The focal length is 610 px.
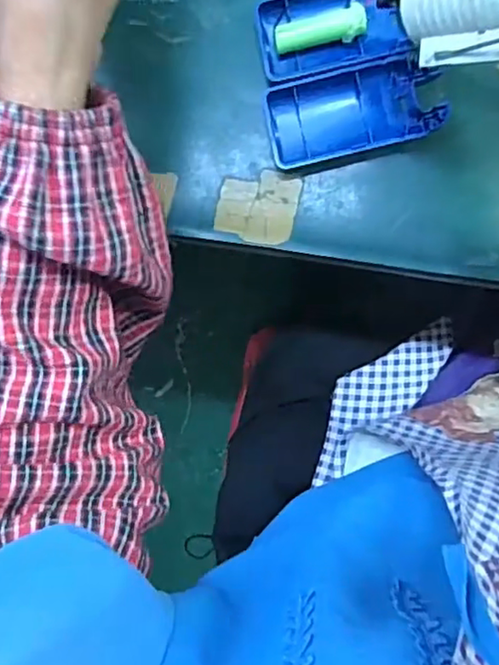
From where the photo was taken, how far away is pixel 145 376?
3.451 feet

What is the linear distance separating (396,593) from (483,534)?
0.048 metres

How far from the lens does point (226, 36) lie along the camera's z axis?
0.334 m

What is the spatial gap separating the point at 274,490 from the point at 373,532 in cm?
14.4

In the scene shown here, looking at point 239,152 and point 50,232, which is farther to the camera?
point 239,152

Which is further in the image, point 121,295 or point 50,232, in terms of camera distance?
point 121,295

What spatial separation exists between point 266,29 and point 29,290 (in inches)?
7.52

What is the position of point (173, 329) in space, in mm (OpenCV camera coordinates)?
(-136, -5, 1058)

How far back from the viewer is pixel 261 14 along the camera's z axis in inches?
12.68

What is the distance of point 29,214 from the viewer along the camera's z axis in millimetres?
223

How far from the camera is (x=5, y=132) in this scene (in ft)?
0.726

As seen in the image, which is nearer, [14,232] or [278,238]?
[14,232]

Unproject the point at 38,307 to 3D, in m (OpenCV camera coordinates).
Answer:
(-0.093, -0.011, 0.262)

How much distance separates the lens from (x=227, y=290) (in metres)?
1.043

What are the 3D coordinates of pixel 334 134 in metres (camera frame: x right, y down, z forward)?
(0.045, -0.108, 0.332)

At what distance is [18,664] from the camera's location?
8.05 inches

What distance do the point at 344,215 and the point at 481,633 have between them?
21.5 centimetres

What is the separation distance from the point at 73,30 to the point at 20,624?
0.709ft

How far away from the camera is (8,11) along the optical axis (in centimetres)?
21.6

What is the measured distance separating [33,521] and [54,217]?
12.5cm

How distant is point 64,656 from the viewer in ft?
0.684
